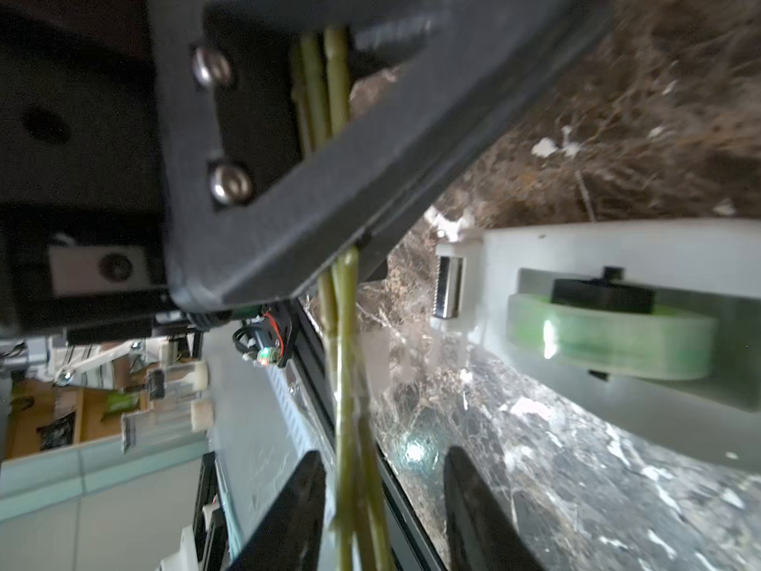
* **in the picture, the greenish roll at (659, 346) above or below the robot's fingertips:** above
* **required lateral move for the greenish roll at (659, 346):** right
